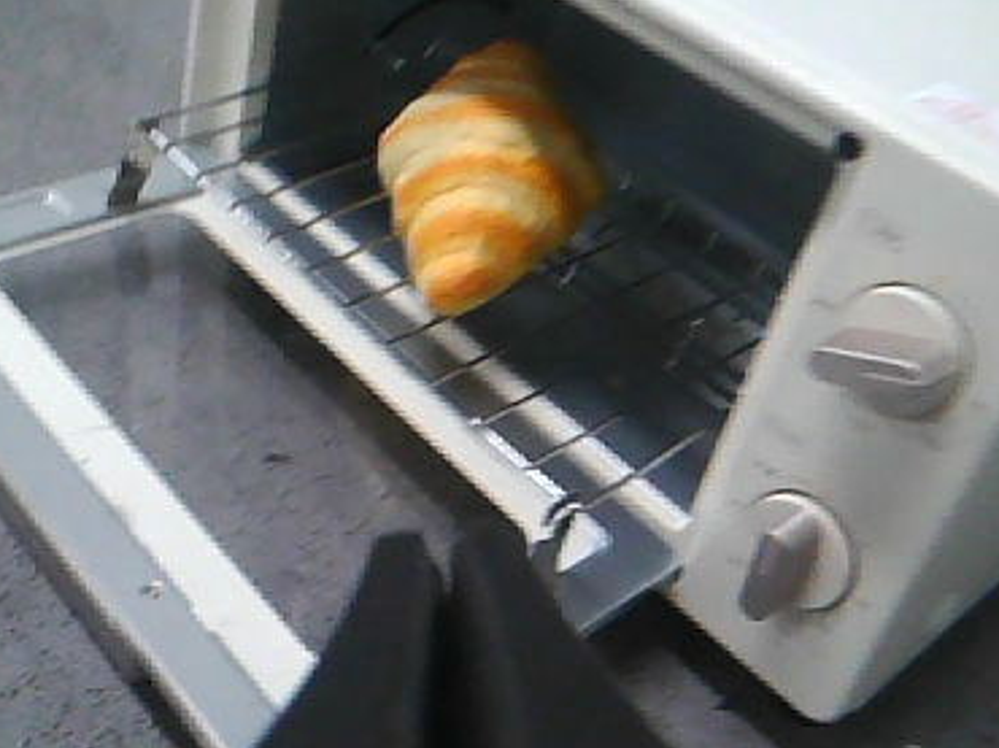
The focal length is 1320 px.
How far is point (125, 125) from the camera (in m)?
0.67
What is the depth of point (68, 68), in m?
0.71
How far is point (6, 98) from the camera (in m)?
0.67
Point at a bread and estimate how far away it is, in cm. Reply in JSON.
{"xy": [490, 174], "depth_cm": 46.4}
